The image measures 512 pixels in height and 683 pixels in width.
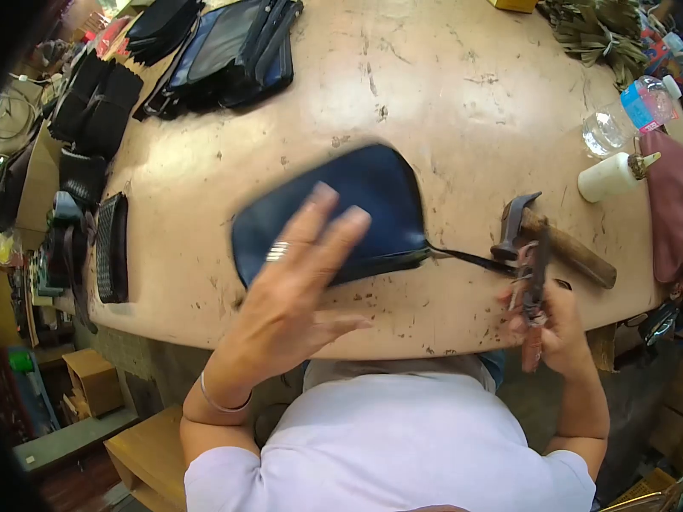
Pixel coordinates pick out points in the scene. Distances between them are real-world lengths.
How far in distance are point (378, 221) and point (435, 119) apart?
0.171 m

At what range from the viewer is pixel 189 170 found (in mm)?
332

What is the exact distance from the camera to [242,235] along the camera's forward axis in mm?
292

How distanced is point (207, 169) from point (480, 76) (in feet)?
1.332

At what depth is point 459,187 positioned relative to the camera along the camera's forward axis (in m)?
0.268

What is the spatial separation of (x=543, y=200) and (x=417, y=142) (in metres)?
0.174

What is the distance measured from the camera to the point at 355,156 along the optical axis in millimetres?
220

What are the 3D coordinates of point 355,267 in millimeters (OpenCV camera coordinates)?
(13, 10, 232)

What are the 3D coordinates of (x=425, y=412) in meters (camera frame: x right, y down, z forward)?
(0.071, 0.140, 0.194)

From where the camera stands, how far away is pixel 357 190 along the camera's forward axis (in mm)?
222

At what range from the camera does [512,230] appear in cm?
23.5

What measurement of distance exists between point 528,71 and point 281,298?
1.464ft

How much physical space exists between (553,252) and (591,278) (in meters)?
0.083

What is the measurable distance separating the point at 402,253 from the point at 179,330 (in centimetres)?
33.1

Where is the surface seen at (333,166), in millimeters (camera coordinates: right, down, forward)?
(-8, -81, 230)

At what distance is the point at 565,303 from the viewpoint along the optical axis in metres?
0.150

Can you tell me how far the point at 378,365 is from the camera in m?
0.313

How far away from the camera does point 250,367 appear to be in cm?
17.0
